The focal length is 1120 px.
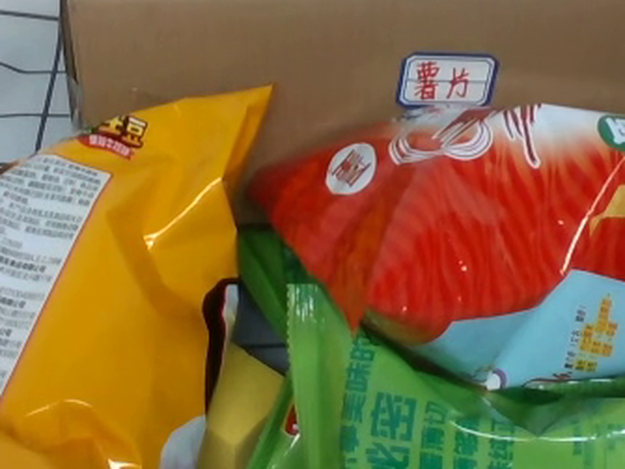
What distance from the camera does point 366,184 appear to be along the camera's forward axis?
0.359 metres

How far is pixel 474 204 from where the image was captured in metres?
0.328

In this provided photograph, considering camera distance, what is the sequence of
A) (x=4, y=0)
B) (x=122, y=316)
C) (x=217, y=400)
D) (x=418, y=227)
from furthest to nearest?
(x=4, y=0)
(x=217, y=400)
(x=122, y=316)
(x=418, y=227)

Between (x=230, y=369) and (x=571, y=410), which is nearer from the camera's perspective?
(x=571, y=410)

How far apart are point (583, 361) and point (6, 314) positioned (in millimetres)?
183

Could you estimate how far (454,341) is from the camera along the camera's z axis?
33.0 centimetres

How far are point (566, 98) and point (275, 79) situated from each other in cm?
11.9

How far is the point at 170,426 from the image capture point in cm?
36.8

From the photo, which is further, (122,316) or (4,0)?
(4,0)

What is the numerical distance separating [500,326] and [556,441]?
37 millimetres

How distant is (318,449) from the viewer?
36.4 centimetres

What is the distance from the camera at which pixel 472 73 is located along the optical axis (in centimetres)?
43.5

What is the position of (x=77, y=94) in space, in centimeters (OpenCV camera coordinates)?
(-8.8, -5.2, 42.1)

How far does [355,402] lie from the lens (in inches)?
13.67

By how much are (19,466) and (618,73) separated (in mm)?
272

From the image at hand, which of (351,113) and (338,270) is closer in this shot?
(338,270)

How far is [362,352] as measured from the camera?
1.152 feet

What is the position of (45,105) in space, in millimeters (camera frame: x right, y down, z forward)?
(-143, -69, 606)

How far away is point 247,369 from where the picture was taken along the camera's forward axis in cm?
42.6

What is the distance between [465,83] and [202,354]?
149 millimetres

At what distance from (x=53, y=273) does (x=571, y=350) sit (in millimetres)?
168

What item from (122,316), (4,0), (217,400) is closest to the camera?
(122,316)

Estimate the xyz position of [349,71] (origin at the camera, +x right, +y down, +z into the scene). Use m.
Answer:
(0.014, -0.062, 0.427)
